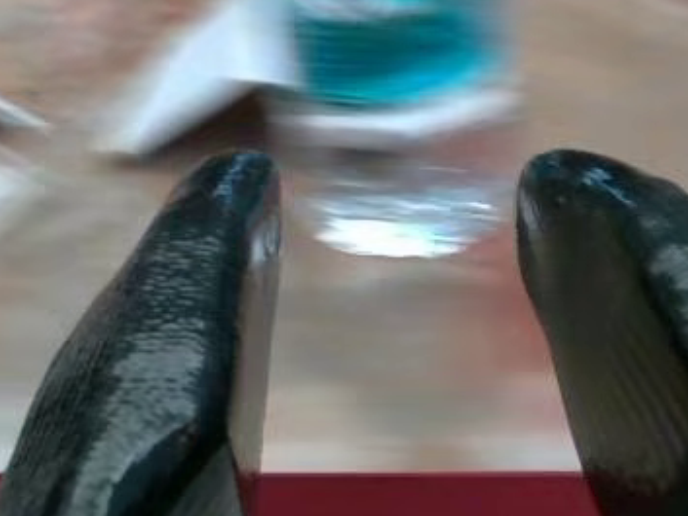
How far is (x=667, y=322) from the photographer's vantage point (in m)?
0.064

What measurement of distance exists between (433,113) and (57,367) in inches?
4.94

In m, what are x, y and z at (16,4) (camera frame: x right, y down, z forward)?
(-0.185, -0.143, 0.428)

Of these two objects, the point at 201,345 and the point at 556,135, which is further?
the point at 556,135

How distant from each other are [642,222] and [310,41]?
0.363 ft

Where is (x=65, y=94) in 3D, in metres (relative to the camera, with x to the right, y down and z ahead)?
(-0.111, -0.065, 0.305)

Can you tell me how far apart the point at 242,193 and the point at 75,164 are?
0.624ft

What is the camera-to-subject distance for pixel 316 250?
208 mm

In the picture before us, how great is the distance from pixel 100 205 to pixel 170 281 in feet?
0.608

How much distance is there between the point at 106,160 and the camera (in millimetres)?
256

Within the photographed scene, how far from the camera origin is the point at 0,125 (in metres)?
0.277

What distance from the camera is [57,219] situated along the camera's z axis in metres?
0.236

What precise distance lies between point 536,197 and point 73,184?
188 mm

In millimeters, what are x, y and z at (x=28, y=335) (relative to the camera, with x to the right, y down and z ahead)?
(-79, 19, 195)

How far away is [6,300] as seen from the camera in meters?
0.208

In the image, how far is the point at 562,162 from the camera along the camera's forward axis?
93mm

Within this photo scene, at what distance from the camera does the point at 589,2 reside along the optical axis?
31.5 centimetres

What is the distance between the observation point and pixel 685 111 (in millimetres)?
239
